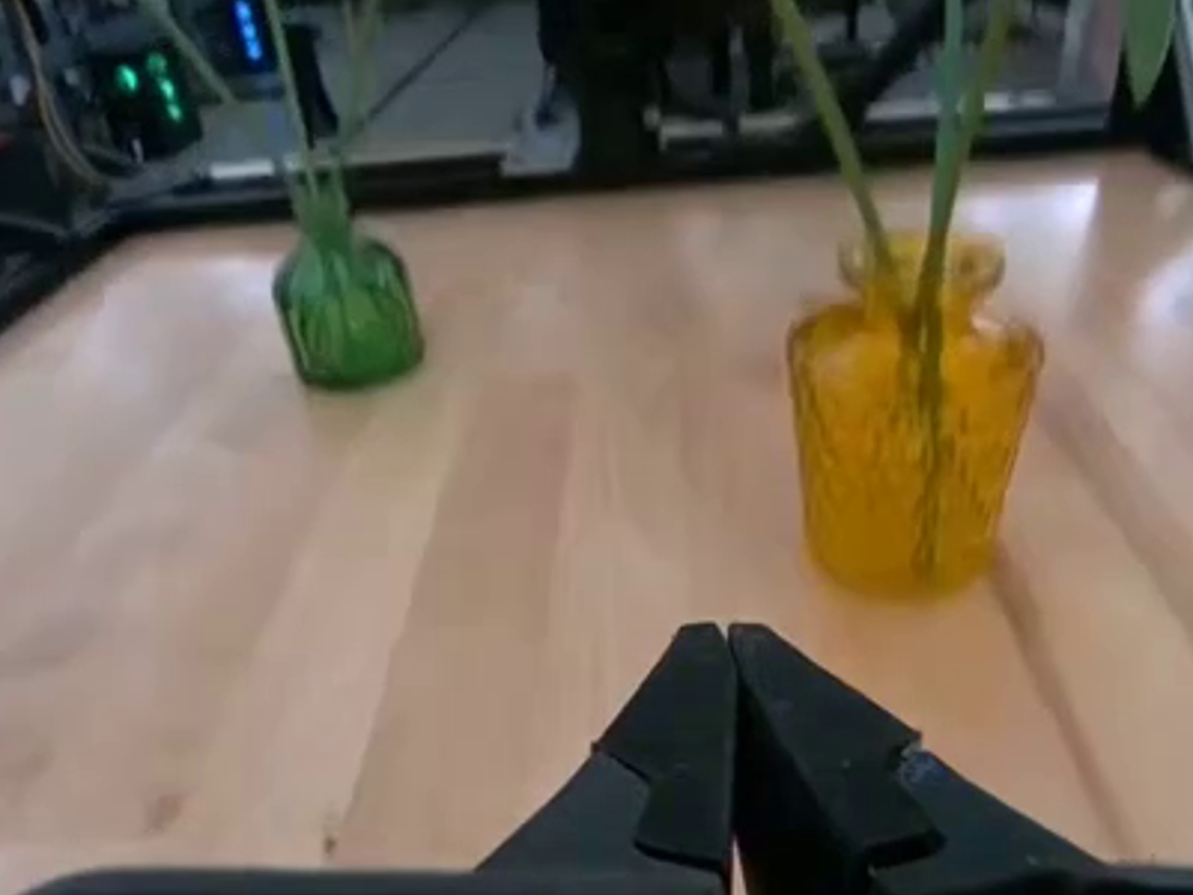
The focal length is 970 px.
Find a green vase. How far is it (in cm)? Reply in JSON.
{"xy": [344, 296], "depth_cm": 44.9}
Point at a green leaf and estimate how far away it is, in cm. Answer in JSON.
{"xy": [1152, 46], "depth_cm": 20.9}
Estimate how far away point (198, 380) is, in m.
0.487
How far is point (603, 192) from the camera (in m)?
0.688
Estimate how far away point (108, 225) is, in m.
0.692
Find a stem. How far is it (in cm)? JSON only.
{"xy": [794, 31], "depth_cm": 24.5}
